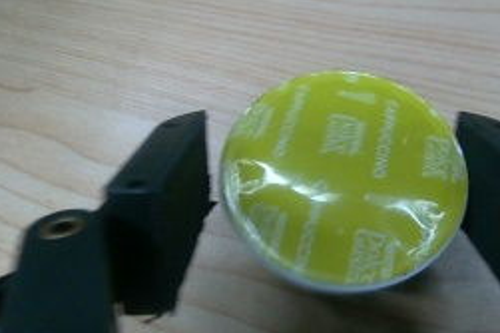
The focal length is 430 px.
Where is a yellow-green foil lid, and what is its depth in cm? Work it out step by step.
Pixel: (343, 178)
Edges: (260, 98), (426, 264)
Apparent size = √((426 − 260)² + (264 − 98)²) = 235 px
Actual size ≈ 4.4 cm
Distance from the camera = focal length × actual size / apparent size = 430 × 4.4 / 235 = 8.1 cm
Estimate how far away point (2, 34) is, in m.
0.177
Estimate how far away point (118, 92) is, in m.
0.156
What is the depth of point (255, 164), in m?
0.079
